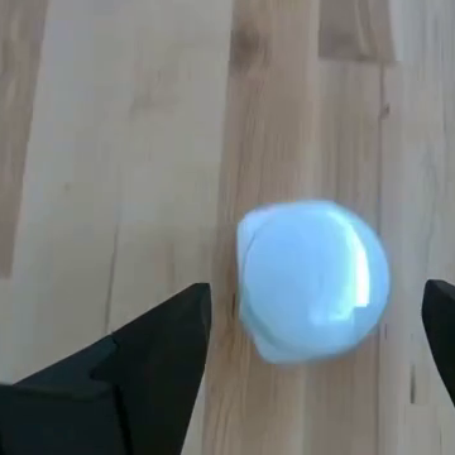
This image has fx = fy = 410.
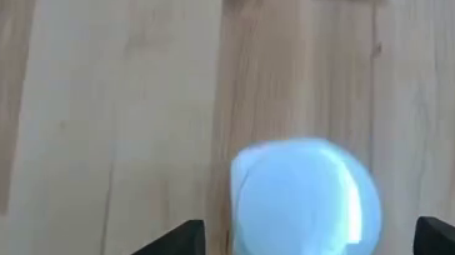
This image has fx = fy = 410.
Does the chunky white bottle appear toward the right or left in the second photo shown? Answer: right
